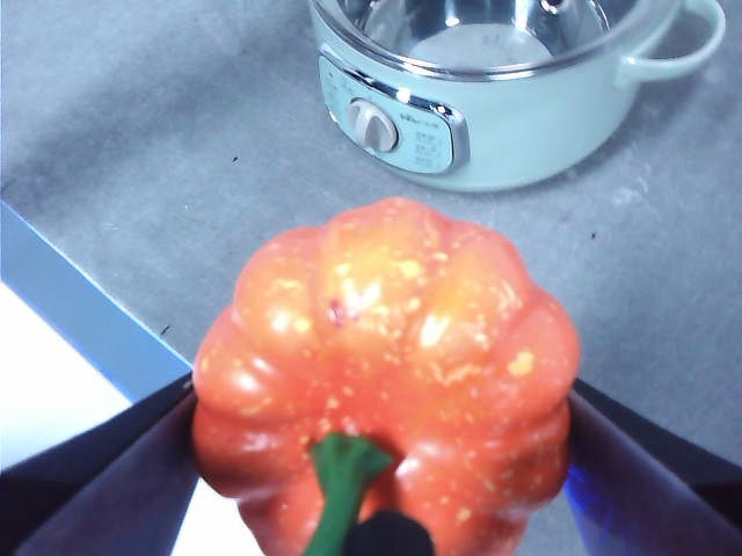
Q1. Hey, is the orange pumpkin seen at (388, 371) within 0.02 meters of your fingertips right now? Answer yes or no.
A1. No.

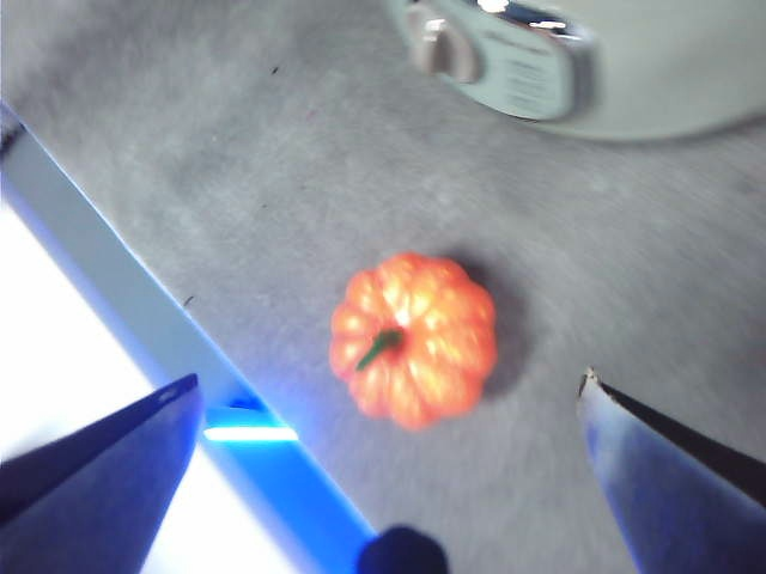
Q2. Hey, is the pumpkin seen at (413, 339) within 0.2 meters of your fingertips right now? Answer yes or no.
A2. Yes.

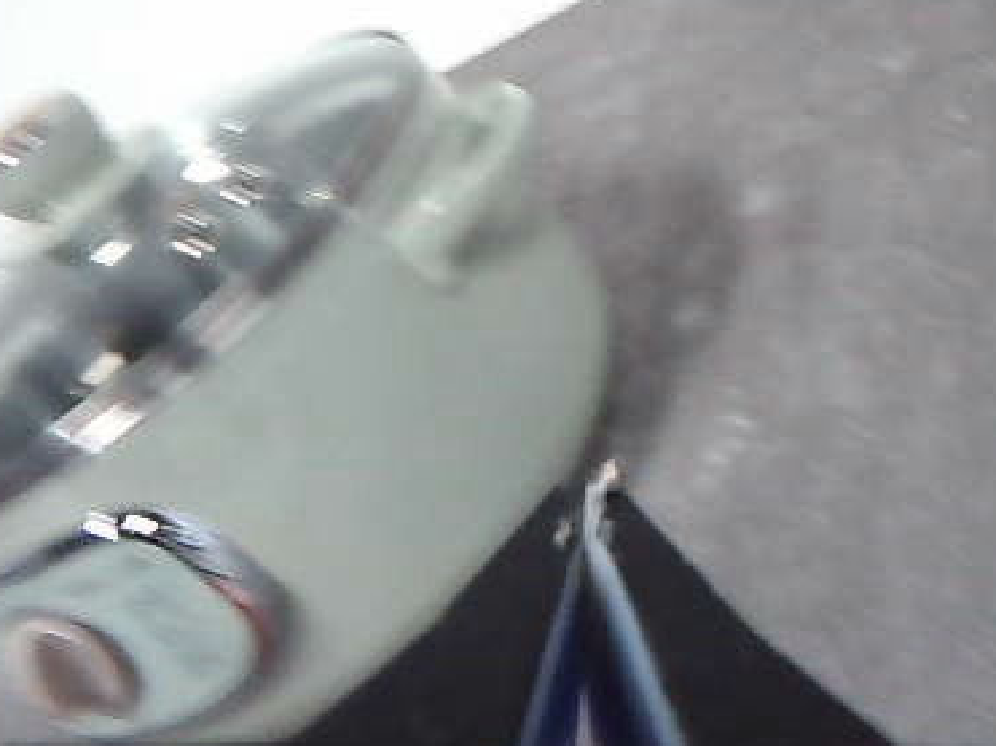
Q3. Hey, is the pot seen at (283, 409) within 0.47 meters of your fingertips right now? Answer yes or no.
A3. Yes.

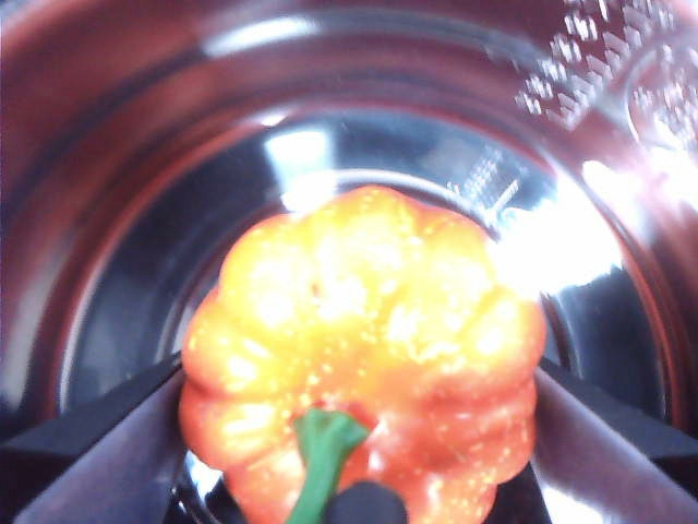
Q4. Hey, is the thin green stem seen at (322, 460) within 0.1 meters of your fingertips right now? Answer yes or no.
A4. Yes.

